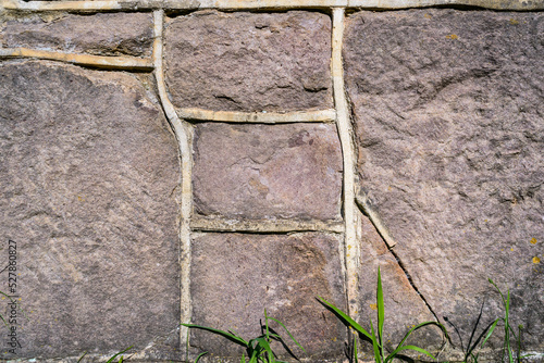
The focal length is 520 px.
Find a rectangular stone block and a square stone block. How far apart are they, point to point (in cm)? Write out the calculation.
Rectangular stone block: at (250, 61), depth ≈ 74.0 cm
Square stone block: at (268, 287), depth ≈ 74.4 cm
Difference across the image ≈ 32.1 cm
Depth difference = 74.4 − 74.0 = 0.4 cm
Distance = √(difference across the image² + depth difference²) = √(32.1² + 0.4²) = 32.1 cm
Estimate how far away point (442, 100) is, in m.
0.730
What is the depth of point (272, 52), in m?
0.739
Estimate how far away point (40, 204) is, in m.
0.739
